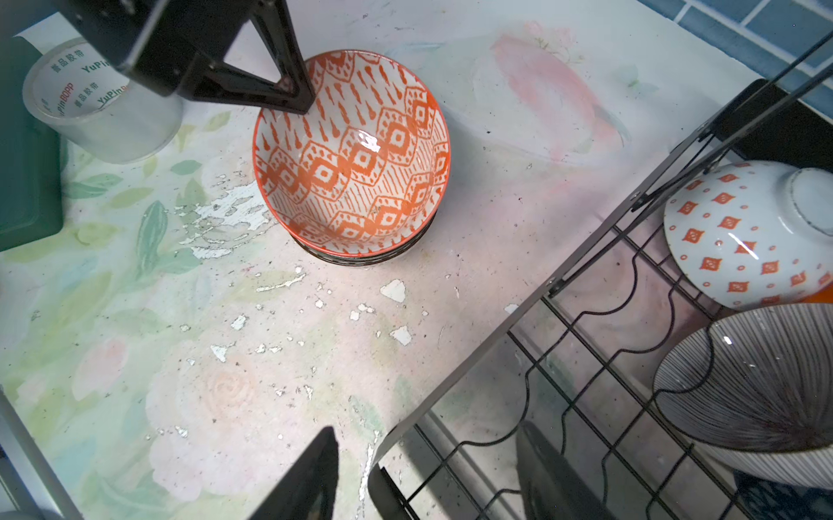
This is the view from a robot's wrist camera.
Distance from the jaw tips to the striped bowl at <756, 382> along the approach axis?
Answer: 0.082 m
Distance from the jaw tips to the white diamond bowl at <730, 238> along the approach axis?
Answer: 0.131 m
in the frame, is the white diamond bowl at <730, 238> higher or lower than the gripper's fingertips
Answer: higher
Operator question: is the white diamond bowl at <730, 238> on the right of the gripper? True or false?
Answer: true
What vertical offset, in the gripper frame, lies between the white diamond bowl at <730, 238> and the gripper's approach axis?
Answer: up by 0.015 m
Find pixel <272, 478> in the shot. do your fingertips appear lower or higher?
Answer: higher
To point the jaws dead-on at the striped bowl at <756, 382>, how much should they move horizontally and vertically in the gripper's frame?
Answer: right by 0.229 m; down by 0.065 m
